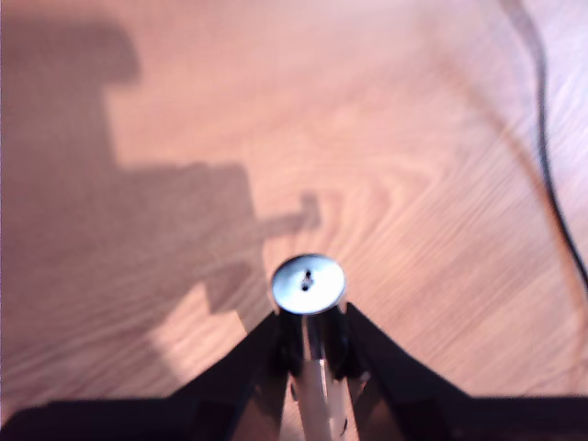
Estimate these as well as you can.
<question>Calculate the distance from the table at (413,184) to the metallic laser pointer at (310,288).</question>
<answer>~0.174 metres</answer>
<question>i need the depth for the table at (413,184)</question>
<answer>~0.247 metres</answer>
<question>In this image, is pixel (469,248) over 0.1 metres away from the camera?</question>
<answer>yes</answer>
